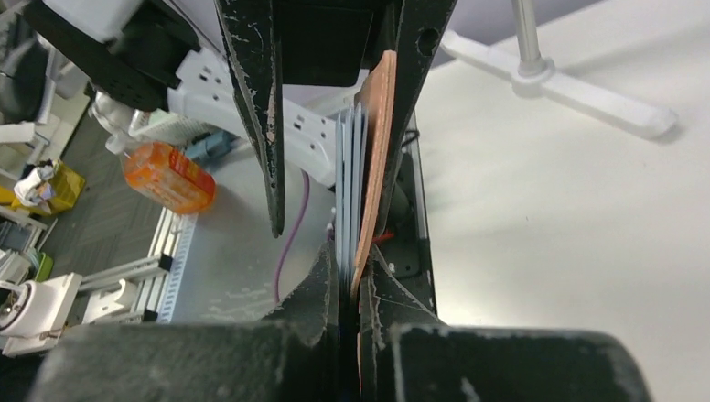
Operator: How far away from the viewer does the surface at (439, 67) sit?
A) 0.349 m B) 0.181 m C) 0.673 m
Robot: C) 0.673 m
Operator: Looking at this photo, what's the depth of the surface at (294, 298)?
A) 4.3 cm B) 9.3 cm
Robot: B) 9.3 cm
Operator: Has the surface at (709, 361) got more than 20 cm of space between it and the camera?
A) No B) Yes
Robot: B) Yes
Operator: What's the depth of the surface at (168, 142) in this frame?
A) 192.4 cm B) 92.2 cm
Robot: B) 92.2 cm
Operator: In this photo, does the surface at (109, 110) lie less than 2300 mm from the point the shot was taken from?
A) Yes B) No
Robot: A) Yes
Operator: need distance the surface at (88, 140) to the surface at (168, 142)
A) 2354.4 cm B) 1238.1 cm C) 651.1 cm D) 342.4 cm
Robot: D) 342.4 cm
